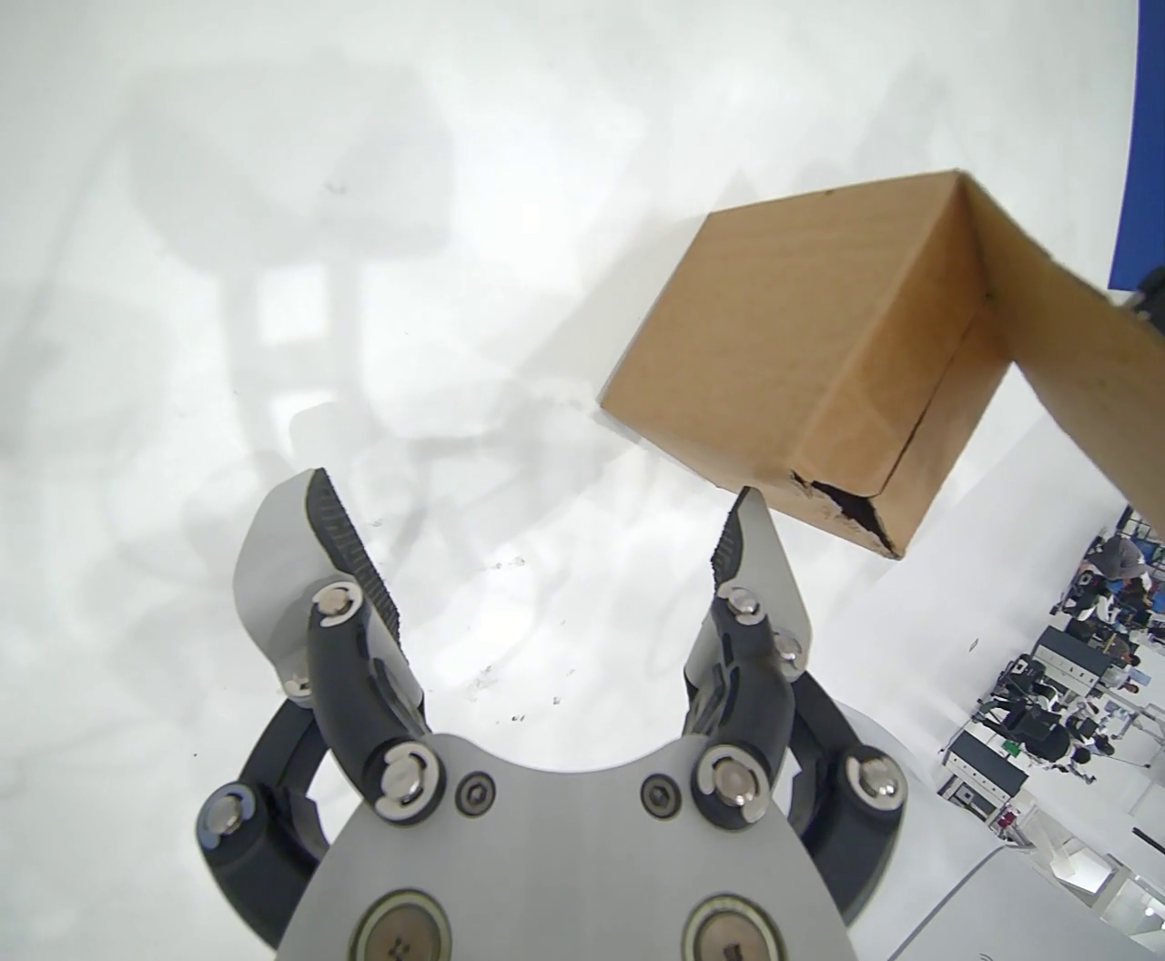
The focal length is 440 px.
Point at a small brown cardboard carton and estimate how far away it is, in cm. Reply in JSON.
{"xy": [823, 351], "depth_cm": 10.2}
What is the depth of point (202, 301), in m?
0.101
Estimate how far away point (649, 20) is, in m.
0.119
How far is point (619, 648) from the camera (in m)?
0.228
